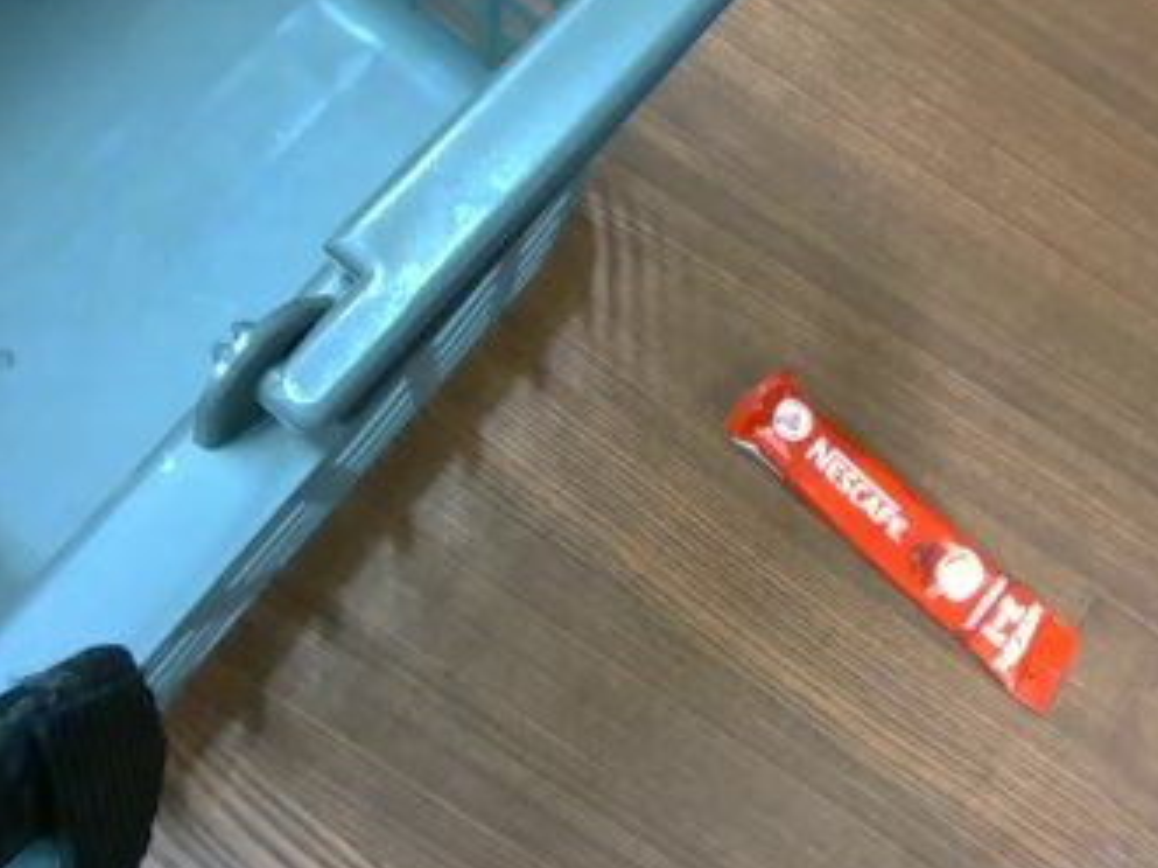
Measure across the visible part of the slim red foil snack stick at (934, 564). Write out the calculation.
Physical size ≈ 15.8 cm
Edges: (749, 393), (1060, 680)
Size in pixels = √((1060 - 749)² + (680 - 393)²) = 423 px
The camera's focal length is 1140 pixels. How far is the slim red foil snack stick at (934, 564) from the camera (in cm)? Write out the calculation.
Depth = focal length × physical size / size in pixels = 1140 × 15.8 / 423 = 42.6 cm
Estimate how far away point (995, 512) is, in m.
0.438
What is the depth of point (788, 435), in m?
0.426
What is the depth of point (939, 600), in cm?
41.9
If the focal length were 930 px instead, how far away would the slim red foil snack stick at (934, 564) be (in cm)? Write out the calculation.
Depth = focal length × physical size / size in pixels = 930 × 15.8 / 423 = 34.7 cm
